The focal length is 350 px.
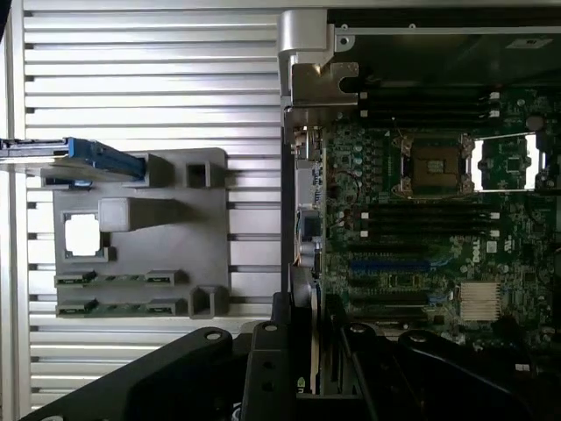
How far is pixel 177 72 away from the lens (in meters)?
0.43

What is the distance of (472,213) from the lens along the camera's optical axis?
0.40 meters

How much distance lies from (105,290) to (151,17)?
1.135 ft

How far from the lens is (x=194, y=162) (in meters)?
0.39

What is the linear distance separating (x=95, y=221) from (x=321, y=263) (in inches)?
14.05

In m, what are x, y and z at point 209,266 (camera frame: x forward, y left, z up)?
(0.426, 0.086, -0.064)

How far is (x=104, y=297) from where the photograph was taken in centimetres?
42.3

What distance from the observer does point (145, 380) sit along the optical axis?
0.268 ft

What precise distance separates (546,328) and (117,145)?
564mm

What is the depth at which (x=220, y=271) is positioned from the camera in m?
0.43

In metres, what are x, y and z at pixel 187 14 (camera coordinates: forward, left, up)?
(0.428, 0.116, 0.250)

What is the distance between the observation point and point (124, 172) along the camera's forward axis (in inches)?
13.75

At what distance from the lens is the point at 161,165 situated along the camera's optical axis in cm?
41.6

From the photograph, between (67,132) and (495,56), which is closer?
(495,56)

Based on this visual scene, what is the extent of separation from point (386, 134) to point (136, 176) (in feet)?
0.94

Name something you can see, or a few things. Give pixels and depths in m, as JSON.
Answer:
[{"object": "gpu", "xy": [315, 338], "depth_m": 0.135}]

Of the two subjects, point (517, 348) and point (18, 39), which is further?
point (18, 39)

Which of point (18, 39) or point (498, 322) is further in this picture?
point (18, 39)
